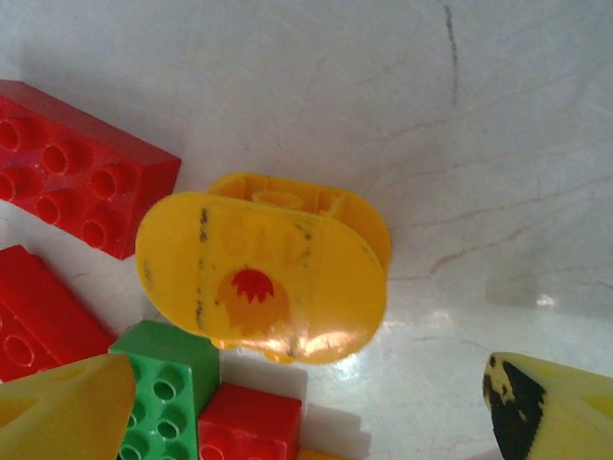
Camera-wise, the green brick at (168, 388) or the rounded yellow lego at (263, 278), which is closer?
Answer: the rounded yellow lego
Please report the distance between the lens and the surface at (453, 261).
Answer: about 108 millimeters
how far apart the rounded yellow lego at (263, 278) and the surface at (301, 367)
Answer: about 57 millimeters
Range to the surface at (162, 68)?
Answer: about 112 millimeters
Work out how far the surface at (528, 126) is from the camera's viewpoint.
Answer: about 94 millimeters
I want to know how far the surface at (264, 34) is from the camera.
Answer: about 102 millimeters
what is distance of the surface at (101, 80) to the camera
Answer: about 118 millimeters
